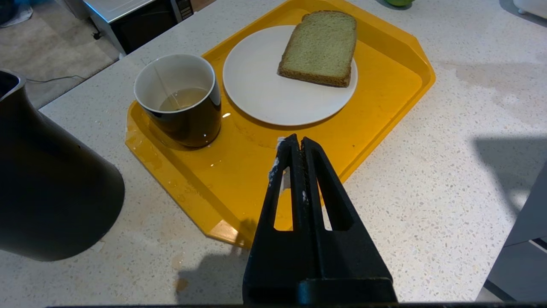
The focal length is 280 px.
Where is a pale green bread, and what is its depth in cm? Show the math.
Location: (320, 47)
Edge pixels: (289, 40), (354, 52)
Size in the image = √((354 - 289)² + (52 - 40)²) = 66 px
Actual size ≈ 10.1 cm
Depth = focal length · actual size / size in the image = 280 · 10.1 / 66 = 42.8 cm
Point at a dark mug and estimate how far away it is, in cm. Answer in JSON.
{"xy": [179, 101], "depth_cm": 36.1}
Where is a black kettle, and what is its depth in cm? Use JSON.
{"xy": [47, 171], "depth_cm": 24.1}
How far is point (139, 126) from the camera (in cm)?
36.8
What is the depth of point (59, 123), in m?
0.40
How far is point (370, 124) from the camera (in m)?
0.39
